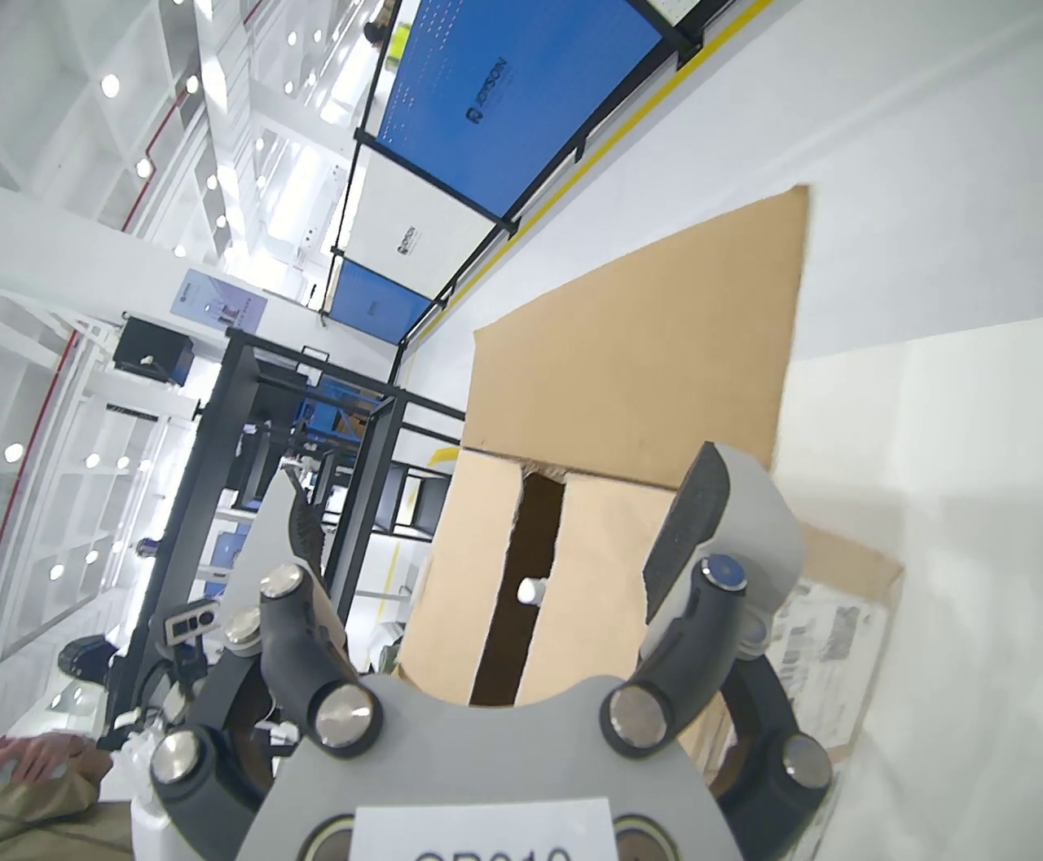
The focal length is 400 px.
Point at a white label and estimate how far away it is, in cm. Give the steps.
Location: (548, 829)
Edge pixels: (354, 829), (613, 829)
Apparent span = 613 − 354 = 259 px
Physical span ≈ 3.6 cm
Depth = focal length × physical span ÷ apparent span = 400 × 3.6 ÷ 259 = 5.6 cm
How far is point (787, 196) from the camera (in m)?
0.137
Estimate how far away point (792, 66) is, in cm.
108.4
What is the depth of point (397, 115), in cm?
204.0
